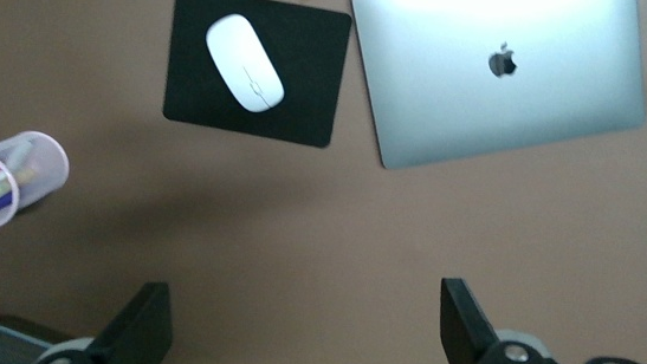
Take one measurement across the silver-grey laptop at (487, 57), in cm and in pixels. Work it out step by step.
Physical span ≈ 30.2 cm
Opposite edges: (366, 79), (638, 30)
Span in the image = √((638 - 366)² + (79 - 30)²) = 276 px
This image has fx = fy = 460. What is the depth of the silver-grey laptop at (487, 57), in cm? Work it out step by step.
Depth = focal length × physical span / span in the image = 460 × 30.2 / 276 = 50.3 cm
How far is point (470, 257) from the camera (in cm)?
57.1
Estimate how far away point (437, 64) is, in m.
0.52
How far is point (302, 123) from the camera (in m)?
0.55
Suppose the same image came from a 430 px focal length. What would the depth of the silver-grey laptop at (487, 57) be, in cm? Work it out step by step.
Depth = focal length × physical span / span in the image = 430 × 30.2 / 276 = 47.1 cm
